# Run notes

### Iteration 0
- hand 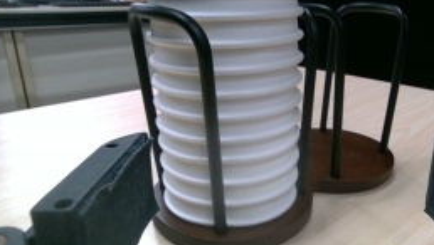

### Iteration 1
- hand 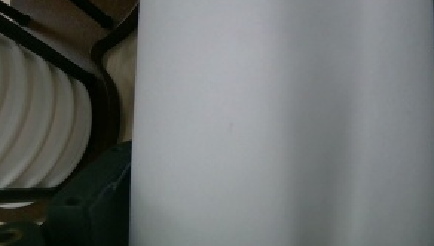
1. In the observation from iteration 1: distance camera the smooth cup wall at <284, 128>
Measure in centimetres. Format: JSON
{"answer_cm": 5.2}
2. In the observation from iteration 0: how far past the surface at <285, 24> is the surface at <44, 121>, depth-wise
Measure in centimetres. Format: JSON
{"answer_cm": 25.8}
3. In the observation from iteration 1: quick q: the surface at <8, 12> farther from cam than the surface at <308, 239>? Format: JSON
{"answer": true}
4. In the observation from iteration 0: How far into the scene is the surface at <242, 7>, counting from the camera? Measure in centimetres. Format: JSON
{"answer_cm": 16.6}
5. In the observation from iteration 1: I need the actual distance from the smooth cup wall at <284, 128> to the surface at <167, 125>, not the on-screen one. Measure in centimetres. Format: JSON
{"answer_cm": 2.3}
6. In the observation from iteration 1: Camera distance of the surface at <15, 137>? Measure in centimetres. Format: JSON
{"answer_cm": 14.2}
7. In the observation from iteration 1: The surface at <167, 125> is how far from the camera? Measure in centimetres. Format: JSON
{"answer_cm": 6.2}
